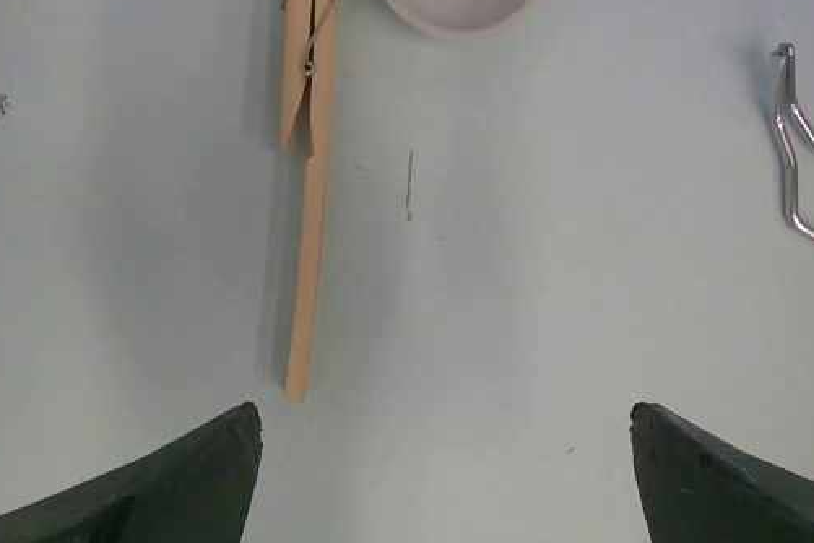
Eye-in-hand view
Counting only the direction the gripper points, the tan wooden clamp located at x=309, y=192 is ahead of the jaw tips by 10cm.
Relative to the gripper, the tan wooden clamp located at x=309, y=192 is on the left.
